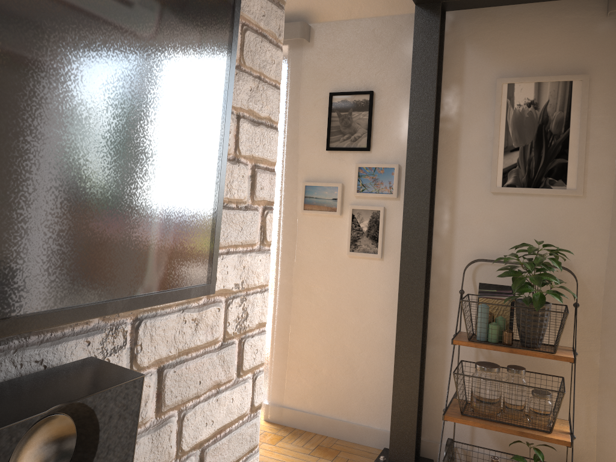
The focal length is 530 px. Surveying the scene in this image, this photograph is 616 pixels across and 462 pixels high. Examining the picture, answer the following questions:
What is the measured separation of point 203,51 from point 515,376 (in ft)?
7.07

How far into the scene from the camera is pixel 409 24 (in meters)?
2.90

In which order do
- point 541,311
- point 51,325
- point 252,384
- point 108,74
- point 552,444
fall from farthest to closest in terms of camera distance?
point 552,444
point 541,311
point 252,384
point 108,74
point 51,325

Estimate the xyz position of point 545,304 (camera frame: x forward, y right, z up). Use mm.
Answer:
(2295, 1024, -415)

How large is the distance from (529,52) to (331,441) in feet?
7.55

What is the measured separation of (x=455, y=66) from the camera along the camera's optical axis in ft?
9.17

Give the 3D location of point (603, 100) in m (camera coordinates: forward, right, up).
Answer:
(2.51, 1.39, 0.51)

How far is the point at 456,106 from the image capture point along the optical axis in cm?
279

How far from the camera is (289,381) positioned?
3140mm

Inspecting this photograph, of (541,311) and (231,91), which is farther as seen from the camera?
(541,311)

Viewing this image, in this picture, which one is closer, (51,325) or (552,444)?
(51,325)

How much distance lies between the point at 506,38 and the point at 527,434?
6.09 ft

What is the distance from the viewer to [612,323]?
94.9 inches

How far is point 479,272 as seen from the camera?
2717 mm

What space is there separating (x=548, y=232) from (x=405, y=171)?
0.75m

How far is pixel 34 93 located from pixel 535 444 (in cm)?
282

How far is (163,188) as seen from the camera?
57 centimetres

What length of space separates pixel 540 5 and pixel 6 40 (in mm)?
2766

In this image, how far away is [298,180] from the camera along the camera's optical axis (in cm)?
316

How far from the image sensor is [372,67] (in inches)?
117

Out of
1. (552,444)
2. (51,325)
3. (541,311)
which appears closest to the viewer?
(51,325)

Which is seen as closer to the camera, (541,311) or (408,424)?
(541,311)

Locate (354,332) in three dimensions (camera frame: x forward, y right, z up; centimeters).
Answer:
(298, 26, -70)
